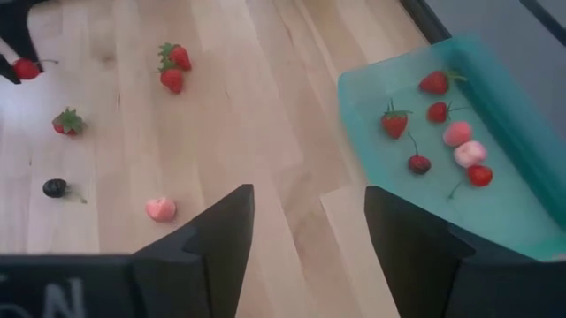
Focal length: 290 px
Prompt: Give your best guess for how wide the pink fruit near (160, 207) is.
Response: About 3.3 centimeters.

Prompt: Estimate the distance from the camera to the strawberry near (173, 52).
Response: About 43.8 centimeters.

